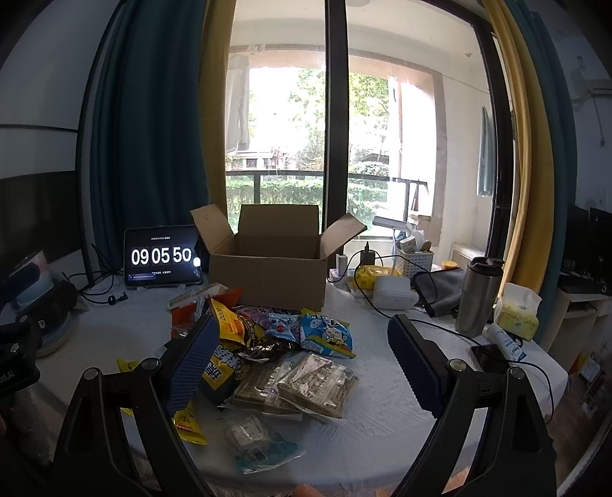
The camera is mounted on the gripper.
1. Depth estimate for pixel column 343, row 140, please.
Roughly 71.7 cm
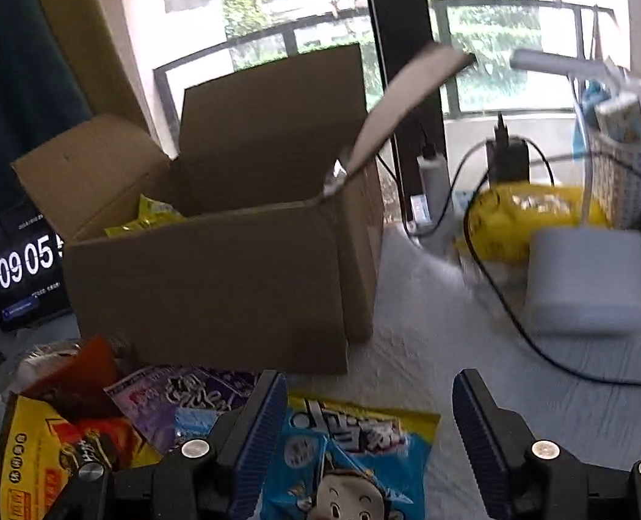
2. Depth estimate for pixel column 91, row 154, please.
Roughly 37.7 cm
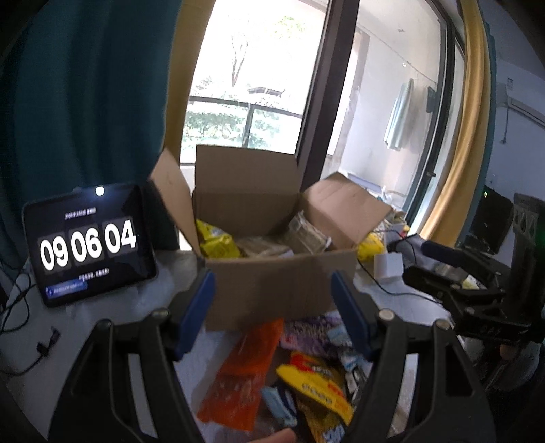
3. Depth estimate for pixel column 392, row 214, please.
Roughly 53.9 cm
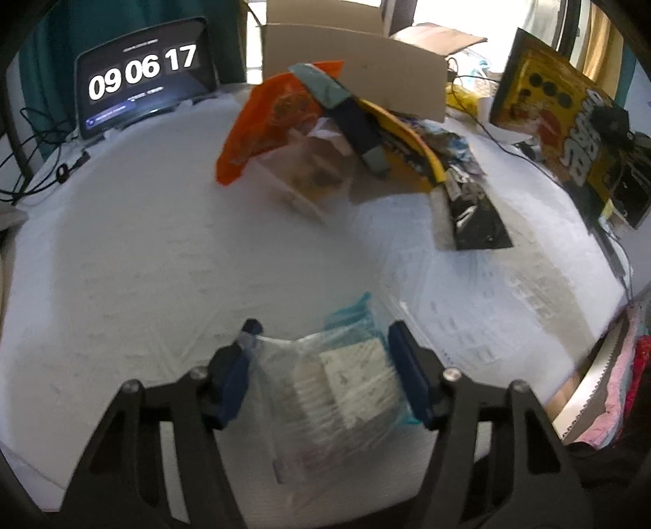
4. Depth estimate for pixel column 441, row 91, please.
Roughly 27.5 cm
